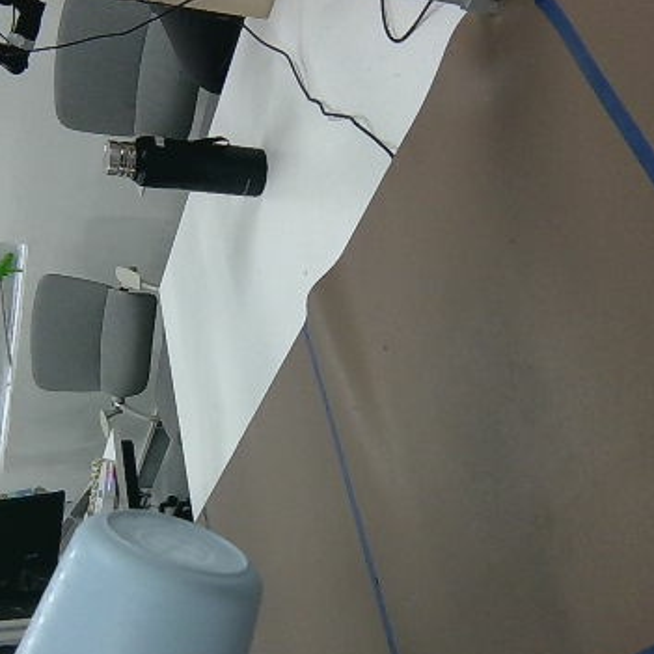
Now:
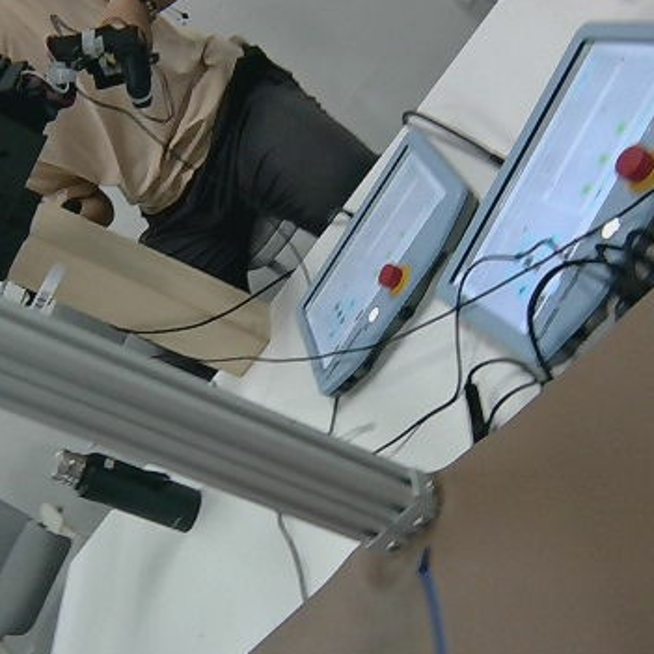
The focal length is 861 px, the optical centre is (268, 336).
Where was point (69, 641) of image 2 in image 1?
[183, 350]
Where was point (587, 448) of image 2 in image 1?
out of view
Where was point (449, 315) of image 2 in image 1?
out of view
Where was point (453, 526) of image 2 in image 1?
out of view
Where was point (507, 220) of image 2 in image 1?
out of view
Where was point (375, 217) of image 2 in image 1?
out of view
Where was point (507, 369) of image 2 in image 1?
out of view
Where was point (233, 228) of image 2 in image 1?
out of view
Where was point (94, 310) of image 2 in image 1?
out of view
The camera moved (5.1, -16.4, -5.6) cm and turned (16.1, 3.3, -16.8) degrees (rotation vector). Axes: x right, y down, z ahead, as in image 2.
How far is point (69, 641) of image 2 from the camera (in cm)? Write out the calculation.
Match in image 1: (183, 350)
Lens distortion: small
Corrected for the turn = (183, 350) rotated by (-16.1, -3.3, 16.8) degrees = (91, 563)
Disparity in y = 563 - 641 = -78 px
Pixels from centre = 563 - 336 = 227 px
Depth = (focal length · move down - pixels from centre · move ahead) / disparity = (861 · (-16.4) - 227 · (-5.6)) / (-78) = (-14120.4 - (-1271.2)) / (-78) = -12849.2 / (-78) = 164.7 cm
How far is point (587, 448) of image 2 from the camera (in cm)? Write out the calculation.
Match in image 1: out of view, so can't triangulate
Estimated depth ≈ 51.6 cm
